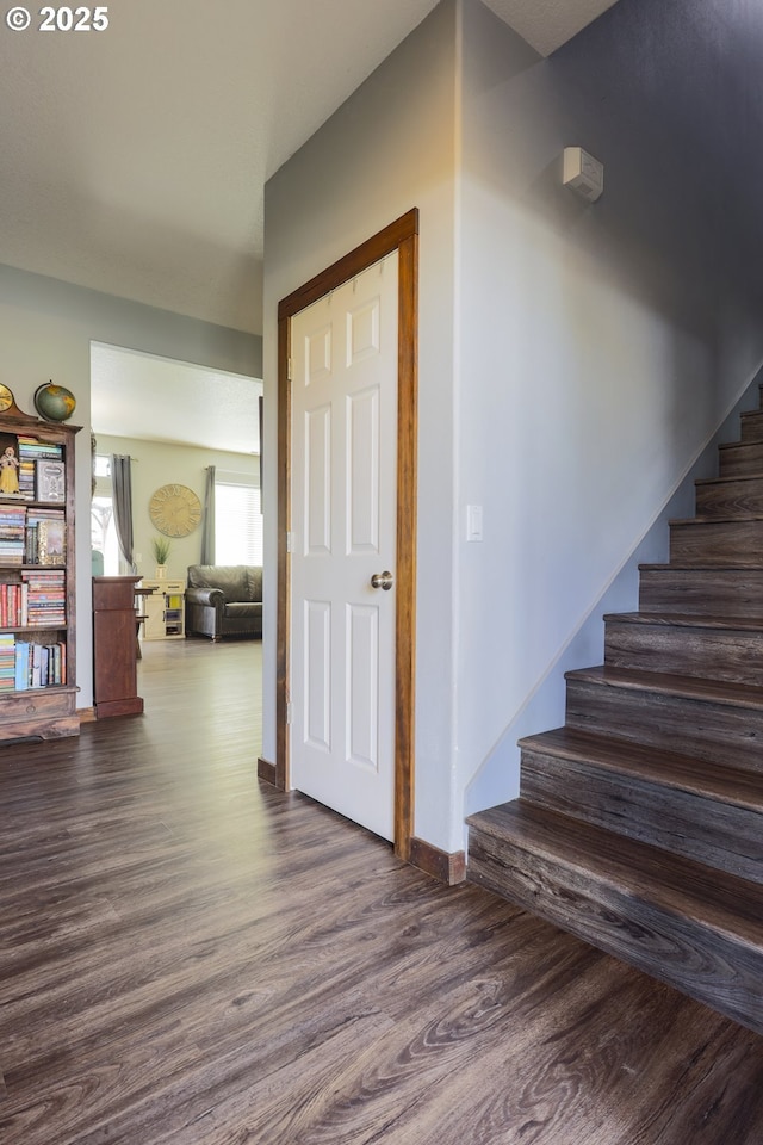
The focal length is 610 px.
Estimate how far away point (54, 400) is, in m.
3.738
